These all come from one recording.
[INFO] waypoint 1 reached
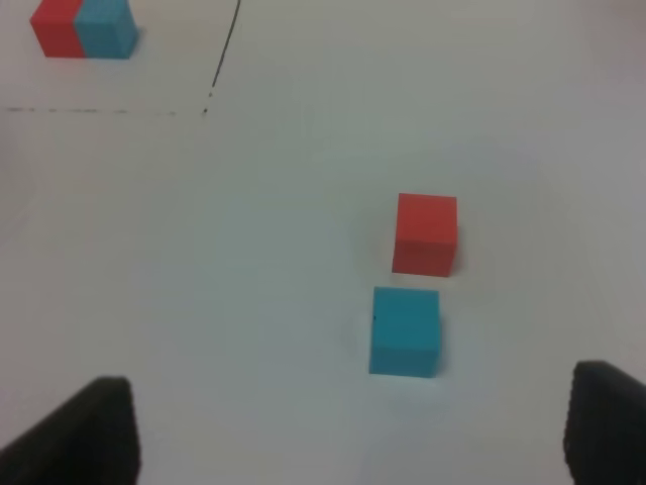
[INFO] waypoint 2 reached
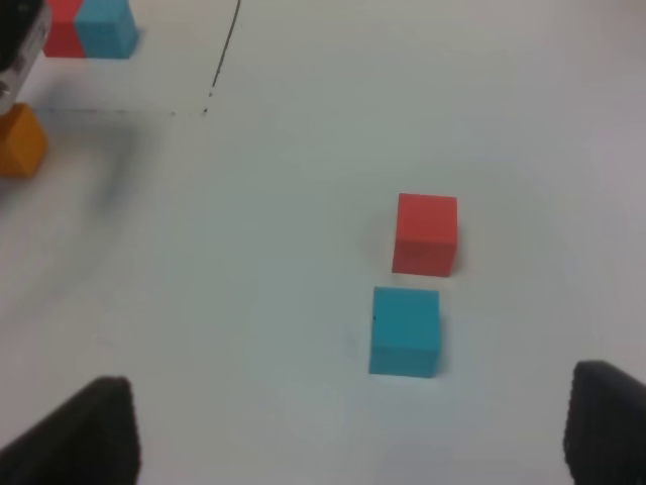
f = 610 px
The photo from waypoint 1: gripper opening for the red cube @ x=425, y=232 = 38 mm.
